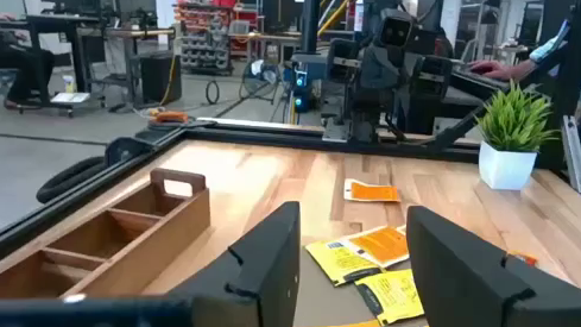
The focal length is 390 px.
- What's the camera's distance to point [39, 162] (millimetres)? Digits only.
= 2436
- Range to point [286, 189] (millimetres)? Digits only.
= 537
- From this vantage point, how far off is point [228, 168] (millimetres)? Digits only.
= 600
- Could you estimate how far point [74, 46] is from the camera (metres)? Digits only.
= 3.487
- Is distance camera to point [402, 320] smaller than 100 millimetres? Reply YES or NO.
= NO
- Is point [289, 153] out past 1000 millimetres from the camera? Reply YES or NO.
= NO
